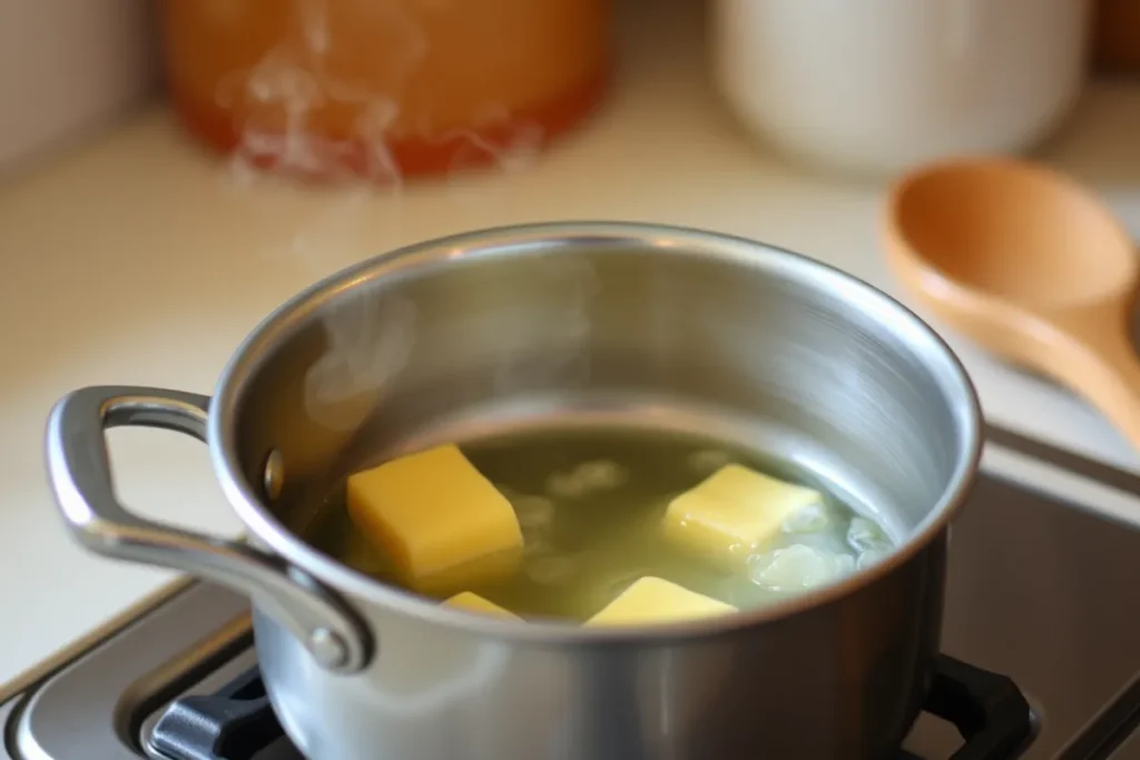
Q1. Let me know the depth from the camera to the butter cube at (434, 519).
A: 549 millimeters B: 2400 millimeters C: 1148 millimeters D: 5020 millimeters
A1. A

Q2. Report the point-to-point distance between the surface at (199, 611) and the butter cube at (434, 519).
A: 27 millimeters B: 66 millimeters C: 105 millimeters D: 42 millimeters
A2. B

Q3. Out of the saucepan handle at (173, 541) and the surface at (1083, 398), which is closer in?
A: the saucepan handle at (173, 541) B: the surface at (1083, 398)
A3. A

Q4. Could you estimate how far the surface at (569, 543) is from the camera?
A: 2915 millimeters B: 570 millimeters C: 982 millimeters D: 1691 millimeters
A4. B

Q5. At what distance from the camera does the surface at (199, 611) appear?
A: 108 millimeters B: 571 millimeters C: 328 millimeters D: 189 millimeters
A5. B

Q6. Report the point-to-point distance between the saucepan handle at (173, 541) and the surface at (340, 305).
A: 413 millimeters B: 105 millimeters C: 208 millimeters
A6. B

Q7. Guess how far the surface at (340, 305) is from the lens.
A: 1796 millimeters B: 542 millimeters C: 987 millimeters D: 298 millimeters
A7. B

